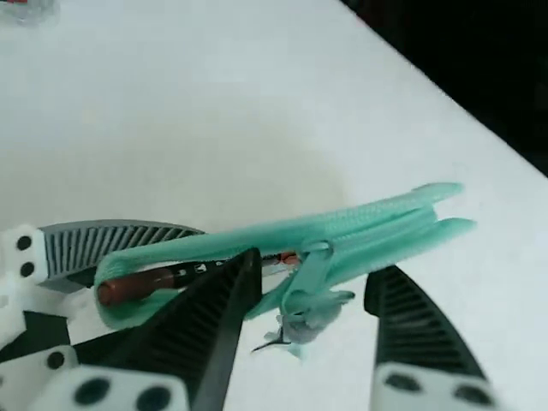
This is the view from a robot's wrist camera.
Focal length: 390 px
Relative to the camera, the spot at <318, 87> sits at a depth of 44.1 centimetres.
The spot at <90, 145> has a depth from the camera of 37.6 centimetres.
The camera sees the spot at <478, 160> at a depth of 44.8 centimetres.
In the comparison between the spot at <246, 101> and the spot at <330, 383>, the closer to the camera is the spot at <330, 383>.
